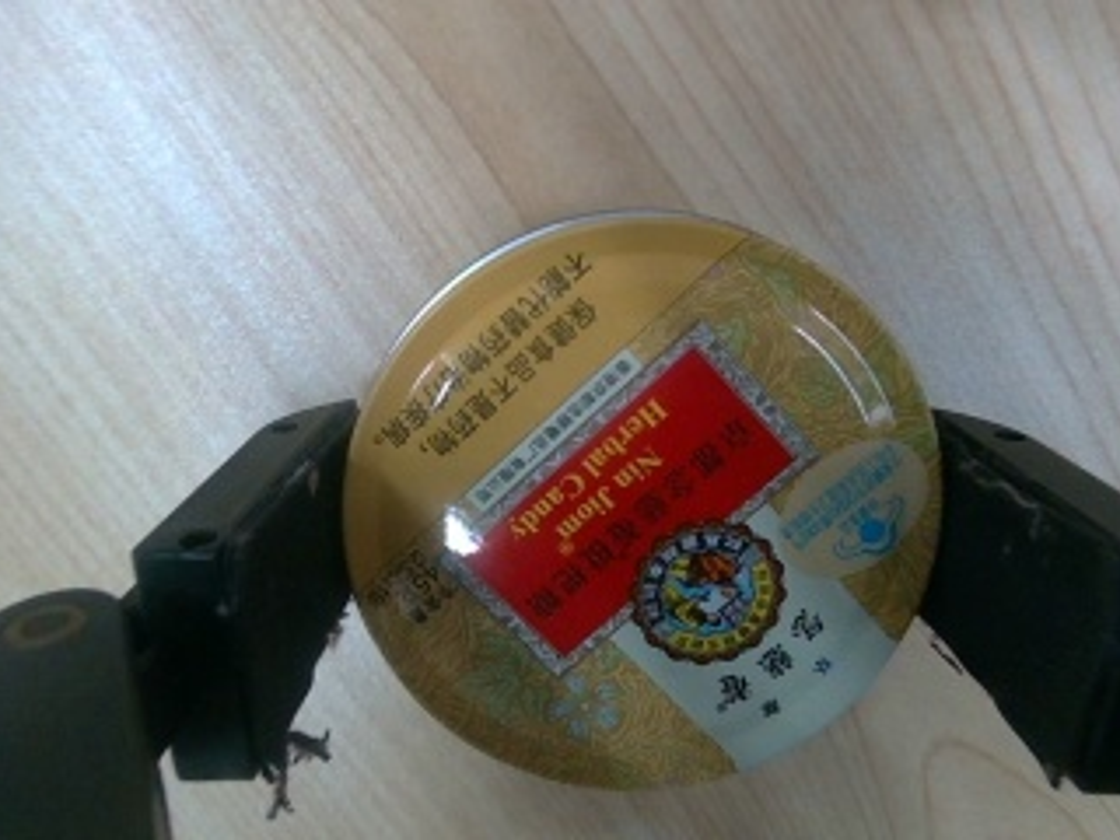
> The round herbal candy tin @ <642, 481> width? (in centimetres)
6.5 cm
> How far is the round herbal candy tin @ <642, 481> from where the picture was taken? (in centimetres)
7.9 cm
